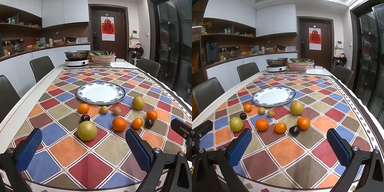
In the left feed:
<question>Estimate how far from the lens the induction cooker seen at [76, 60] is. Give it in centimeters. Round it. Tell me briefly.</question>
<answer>The induction cooker seen at [76, 60] lies at roughly 96 centimeters from the camera.</answer>
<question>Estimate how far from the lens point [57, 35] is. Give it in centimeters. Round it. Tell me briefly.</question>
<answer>Point [57, 35] lies at roughly 196 centimeters from the camera.</answer>
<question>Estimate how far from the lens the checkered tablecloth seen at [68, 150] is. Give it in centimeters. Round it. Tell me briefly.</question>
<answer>The checkered tablecloth seen at [68, 150] lies at roughly 21 centimeters from the camera.</answer>
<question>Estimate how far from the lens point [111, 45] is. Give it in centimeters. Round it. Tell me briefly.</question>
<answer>Point [111, 45] lies at roughly 239 centimeters from the camera.</answer>
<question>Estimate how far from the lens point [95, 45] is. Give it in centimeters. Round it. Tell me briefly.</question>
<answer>Point [95, 45] lies at roughly 236 centimeters from the camera.</answer>
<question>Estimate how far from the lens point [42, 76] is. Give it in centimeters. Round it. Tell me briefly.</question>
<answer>Point [42, 76] lies at roughly 92 centimeters from the camera.</answer>
